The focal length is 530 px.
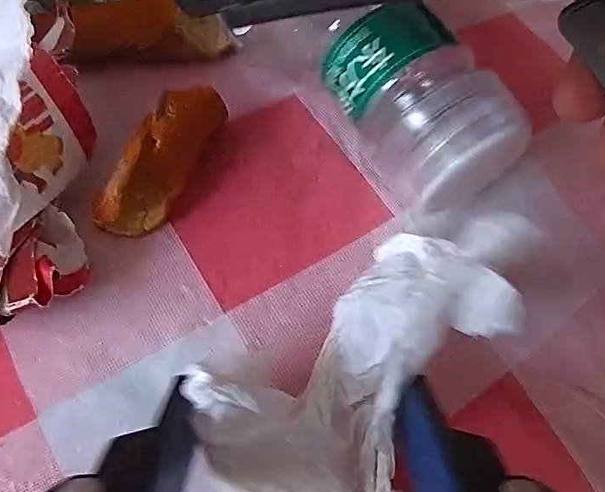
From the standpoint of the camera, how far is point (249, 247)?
0.15 m

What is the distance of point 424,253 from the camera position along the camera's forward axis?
13.1 cm

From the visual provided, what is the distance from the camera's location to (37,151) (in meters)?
0.13

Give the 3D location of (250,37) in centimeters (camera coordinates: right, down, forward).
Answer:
(-1.9, -7.7, 18.4)

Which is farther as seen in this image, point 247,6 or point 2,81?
point 2,81

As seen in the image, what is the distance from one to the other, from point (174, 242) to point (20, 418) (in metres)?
0.07

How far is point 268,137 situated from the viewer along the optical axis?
0.542ft

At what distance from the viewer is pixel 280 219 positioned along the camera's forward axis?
153 millimetres

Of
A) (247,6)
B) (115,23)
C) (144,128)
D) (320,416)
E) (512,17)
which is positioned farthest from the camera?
(512,17)

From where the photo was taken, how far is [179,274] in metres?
0.14

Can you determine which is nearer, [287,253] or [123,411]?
[123,411]

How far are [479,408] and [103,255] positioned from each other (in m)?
0.11

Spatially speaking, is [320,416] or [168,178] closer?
[320,416]

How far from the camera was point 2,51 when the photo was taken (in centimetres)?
12.8

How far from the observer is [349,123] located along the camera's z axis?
17.1 cm

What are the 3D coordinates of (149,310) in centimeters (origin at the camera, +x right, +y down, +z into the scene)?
(-4.1, 1.7, 13.7)

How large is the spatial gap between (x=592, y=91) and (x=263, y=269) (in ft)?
0.33

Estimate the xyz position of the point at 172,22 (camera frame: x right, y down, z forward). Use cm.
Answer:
(-4.3, -7.5, 16.3)

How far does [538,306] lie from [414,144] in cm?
6.5

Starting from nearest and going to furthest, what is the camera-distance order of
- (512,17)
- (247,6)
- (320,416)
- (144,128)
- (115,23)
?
(247,6) < (320,416) < (144,128) < (115,23) < (512,17)

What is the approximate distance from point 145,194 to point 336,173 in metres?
0.06

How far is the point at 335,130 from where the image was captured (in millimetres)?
169

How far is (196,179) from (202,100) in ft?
0.08
